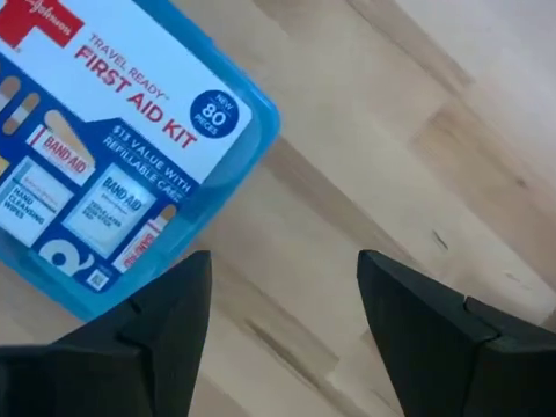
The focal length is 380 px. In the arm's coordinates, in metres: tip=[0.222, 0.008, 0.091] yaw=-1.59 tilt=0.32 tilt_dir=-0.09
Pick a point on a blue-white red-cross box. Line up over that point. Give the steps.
Blue-white red-cross box: at (64, 127)
Where the gripper would land: (274, 231)
Offset right in the picture ≈ -0.092 m
Offset up in the picture ≈ 0.050 m
Picture right, in the arm's axes = (cos(yaw), sin(yaw)) = (cos(-1.59), sin(-1.59)) = (-0.019, -1.000)
Picture up, in the arm's axes = (-sin(yaw), cos(yaw)) = (1.000, -0.019)
Move = offset right · picture right + offset up · picture up = -0.092 · (-0.019, -1.000) + 0.050 · (1.000, -0.019) = (0.052, 0.091) m
Goal = tip + move = (0.222, 0.008) + (0.052, 0.091) = (0.274, 0.099) m
Distance to move = √(0.052² + 0.091²) = 0.105 m
Lined up before the move (within 0.02 m)? 0.105 ≥ 0.02, so no
